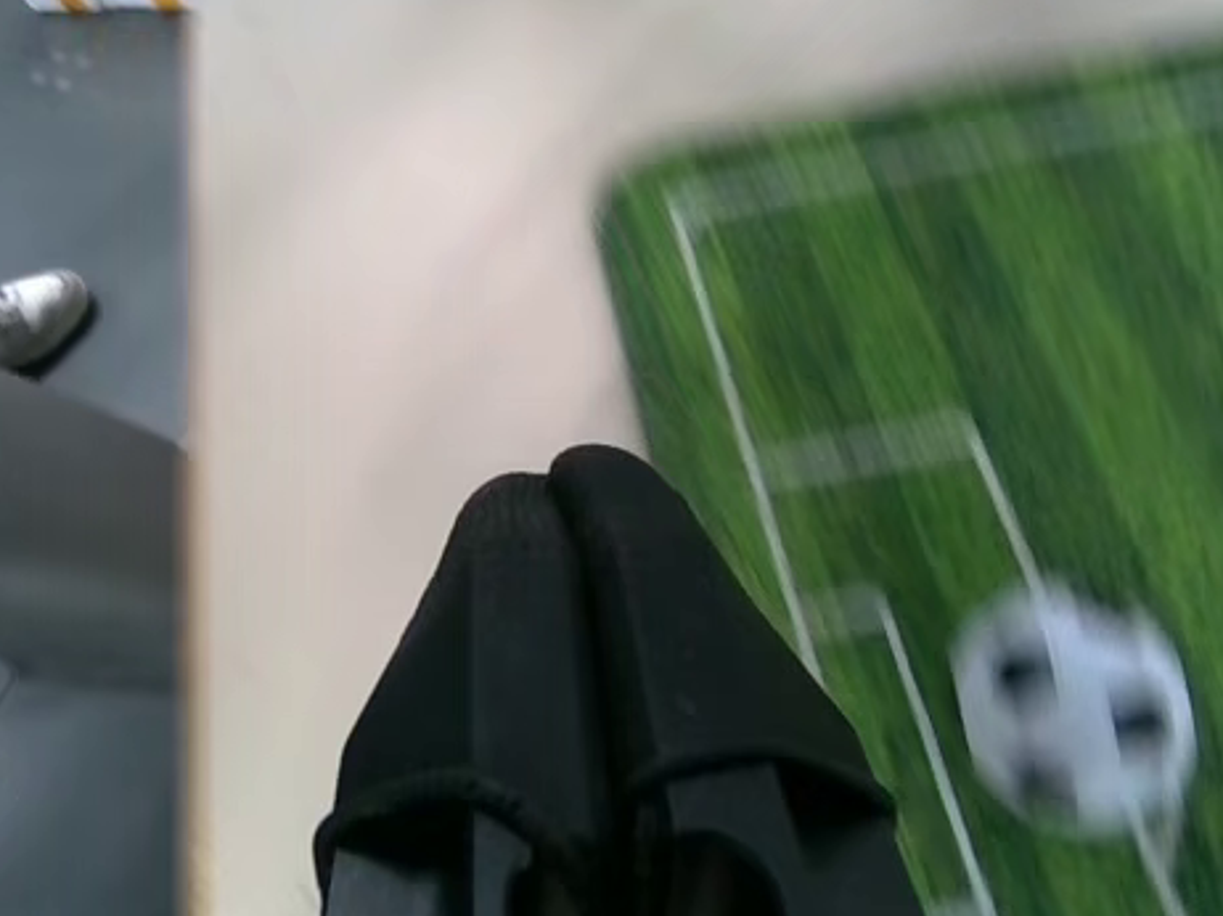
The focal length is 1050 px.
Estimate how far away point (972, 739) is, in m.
0.123
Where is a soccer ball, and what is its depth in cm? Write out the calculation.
Position in the image: (1070, 689)
Endpoints: (1055, 586), (1096, 834)
Size in pixels = √((1096 - 1055)² + (834 - 586)²) = 251 px
Real size ≈ 2.9 cm
Distance = focal length · real size / size in pixels = 1050 · 2.9 / 251 = 12.1 cm
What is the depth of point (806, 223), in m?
0.161
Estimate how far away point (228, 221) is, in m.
0.179
